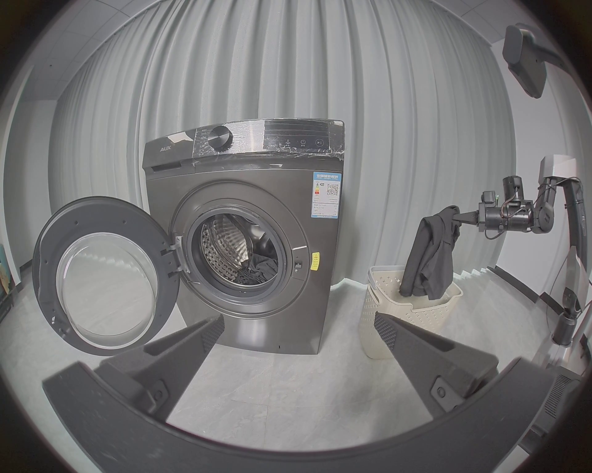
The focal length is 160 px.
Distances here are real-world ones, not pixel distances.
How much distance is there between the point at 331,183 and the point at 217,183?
0.966ft

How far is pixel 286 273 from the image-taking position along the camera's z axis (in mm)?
461

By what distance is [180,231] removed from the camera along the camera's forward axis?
17.33 inches

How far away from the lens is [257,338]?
0.565 meters

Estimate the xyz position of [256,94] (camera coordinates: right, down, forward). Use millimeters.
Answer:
(-237, -844, 746)

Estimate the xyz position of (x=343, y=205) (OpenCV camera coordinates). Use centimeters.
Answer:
(27.7, -17.6, 90.3)

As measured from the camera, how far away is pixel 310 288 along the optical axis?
46.7cm

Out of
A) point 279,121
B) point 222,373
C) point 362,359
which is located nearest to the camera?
point 279,121

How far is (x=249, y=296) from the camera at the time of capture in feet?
1.669

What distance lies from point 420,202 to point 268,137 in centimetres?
108.7

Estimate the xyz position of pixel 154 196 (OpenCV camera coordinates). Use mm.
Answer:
(-449, -126, 395)

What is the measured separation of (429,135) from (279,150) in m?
1.108

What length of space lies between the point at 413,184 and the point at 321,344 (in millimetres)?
1095

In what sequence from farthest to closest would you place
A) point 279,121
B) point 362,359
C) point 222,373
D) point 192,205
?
1. point 362,359
2. point 222,373
3. point 192,205
4. point 279,121

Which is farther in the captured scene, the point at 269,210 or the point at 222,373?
the point at 222,373

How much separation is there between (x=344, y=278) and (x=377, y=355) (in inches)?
25.26

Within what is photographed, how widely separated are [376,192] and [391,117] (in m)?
0.464

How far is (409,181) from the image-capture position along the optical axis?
32.97 inches

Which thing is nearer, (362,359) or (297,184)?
(297,184)

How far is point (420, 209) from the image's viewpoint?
3.027 ft

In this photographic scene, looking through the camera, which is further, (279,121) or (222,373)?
(222,373)

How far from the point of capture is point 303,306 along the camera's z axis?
493mm

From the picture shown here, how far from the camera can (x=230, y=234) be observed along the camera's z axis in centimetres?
71.4
